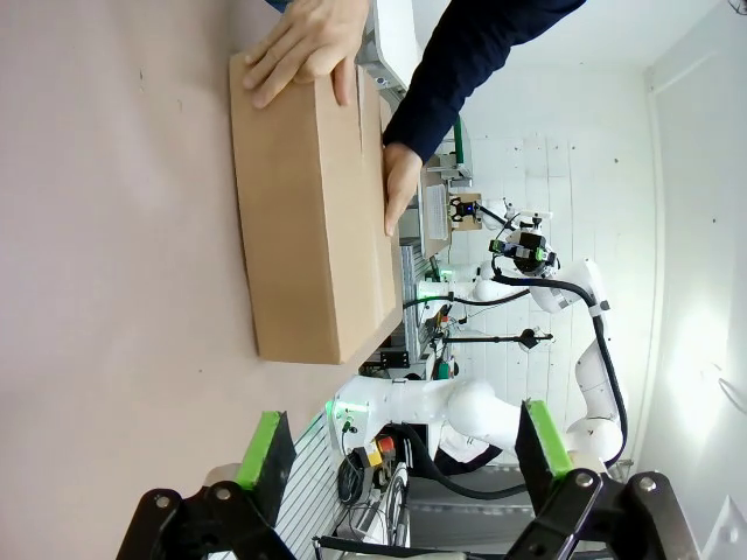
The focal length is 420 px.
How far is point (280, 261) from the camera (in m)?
0.43
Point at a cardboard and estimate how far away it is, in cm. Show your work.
Position in the image: (322, 261)
Edge pixels: (302, 85), (334, 362)
Size in the image = sqrt((334 - 302)^2 + (362 - 85)^2) = 279 px
Real size ≈ 28.9 cm
Depth = focal length * real size / size in the image = 420 * 28.9 / 279 = 43.5 cm
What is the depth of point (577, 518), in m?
0.08
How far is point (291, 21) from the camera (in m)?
0.35
